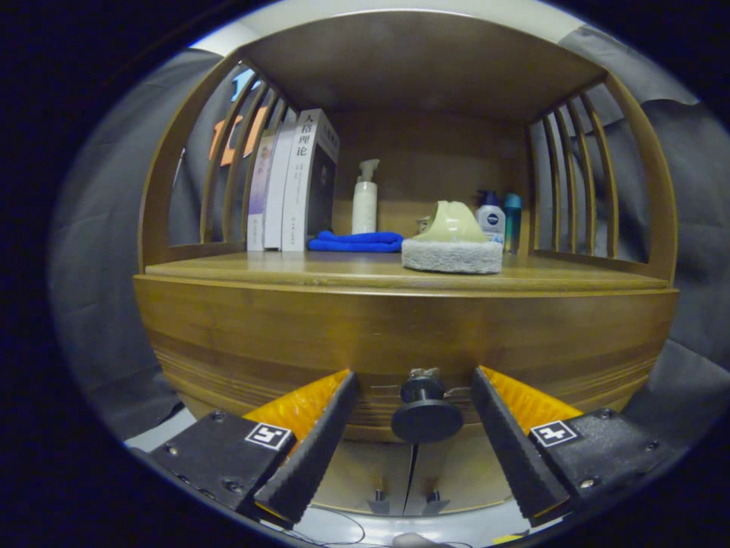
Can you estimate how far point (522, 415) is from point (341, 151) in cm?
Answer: Approximately 54.9cm
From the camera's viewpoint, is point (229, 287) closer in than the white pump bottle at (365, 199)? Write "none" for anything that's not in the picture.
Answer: Yes
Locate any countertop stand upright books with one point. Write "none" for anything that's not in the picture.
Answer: (301, 178)
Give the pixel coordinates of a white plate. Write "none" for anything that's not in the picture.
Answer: none
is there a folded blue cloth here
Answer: Yes
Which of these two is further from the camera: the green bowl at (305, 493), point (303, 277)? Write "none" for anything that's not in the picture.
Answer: none
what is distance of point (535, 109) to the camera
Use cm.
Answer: Approximately 29.3cm
